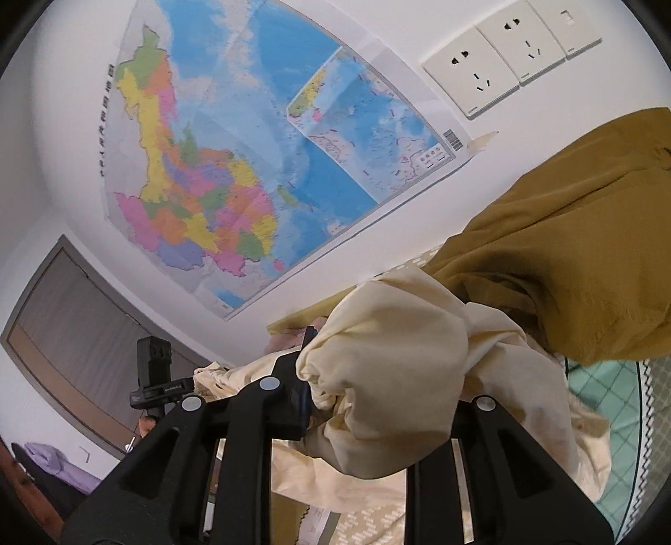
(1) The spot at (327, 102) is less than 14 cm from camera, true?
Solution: no
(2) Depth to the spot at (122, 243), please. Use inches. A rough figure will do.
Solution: 29 in
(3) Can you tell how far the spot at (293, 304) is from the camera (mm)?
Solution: 657 mm
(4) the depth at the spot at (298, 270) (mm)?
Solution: 543 mm
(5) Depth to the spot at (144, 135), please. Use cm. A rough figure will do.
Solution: 36 cm
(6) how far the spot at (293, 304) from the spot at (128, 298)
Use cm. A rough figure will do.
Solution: 122 cm
